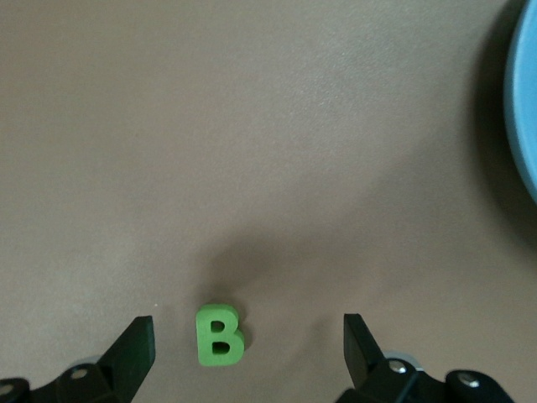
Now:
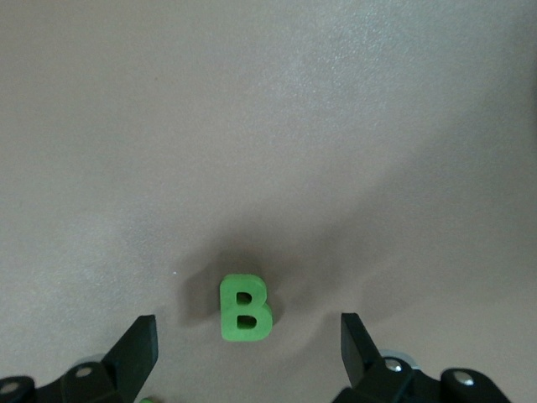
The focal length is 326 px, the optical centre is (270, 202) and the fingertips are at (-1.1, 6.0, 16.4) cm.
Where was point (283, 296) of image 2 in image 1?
[253, 323]
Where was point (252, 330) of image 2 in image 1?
[226, 355]
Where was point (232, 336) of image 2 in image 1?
[208, 361]
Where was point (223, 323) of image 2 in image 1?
[200, 350]
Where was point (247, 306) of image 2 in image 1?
[220, 334]
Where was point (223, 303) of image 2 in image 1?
[199, 332]
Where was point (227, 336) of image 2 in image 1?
[204, 361]
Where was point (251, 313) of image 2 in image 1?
[225, 340]
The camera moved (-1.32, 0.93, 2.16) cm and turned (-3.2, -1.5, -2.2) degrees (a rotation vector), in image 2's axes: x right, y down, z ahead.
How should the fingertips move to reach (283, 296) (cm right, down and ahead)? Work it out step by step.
Same point in image 1: (253, 323)
Lens distortion: small
With the camera's turn undone = (253, 323) rotated by (3.2, 1.5, 2.2) degrees = (258, 302)
Parallax in x = 258 - 283 = -25 px
Pixels from centre = 258 - 270 = -12 px
Depth = (focal length * move right - pixels from centre * move ahead) / parallax = (326 * (-1.32) - (-12) * 2.16) / (-25) = (-430.32 - (-25.92)) / (-25) = -404.4 / (-25) = 16.2 cm
Right of the camera = (x - centre x) * depth / focal length = (283 - 270) * 16.2 / 326 = 0.6 cm
Down from the camera = (y - centre y) * depth / focal length = (296 - 202) * 16.2 / 326 = 4.7 cm
Offset = (right, down, depth) - fingertips = (0.6, 4.7, 16.2) - (-1.1, 6.0, 16.4) = (1.7, -1.3, -0.2) cm
Between the fingers? maybe
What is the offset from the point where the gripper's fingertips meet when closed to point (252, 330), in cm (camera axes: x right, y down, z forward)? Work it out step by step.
Same point in image 1: (226, 355)
Lens distortion: small
With the camera's turn undone = (226, 355) rotated by (3.2, 1.5, 2.2) degrees = (230, 331)
Parallax in x = 230 - 252 = -22 px
Pixels from centre = 230 - 270 = -40 px
Depth = (focal length * move right - pixels from centre * move ahead) / parallax = (326 * (-1.32) - (-40) * 2.16) / (-22) = (-430.32 - (-86.4)) / (-22) = -343.92 / (-22) = 15.6 cm
Right of the camera = (x - centre x) * depth / focal length = (252 - 270) * 15.6 / 326 = -0.9 cm
Down from the camera = (y - centre y) * depth / focal length = (330 - 202) * 15.6 / 326 = 6.1 cm
Offset = (right, down, depth) - fingertips = (-0.9, 6.1, 15.6) - (-1.1, 6.0, 16.4) = (0.2, 0.1, -0.8) cm
Between the fingers? yes
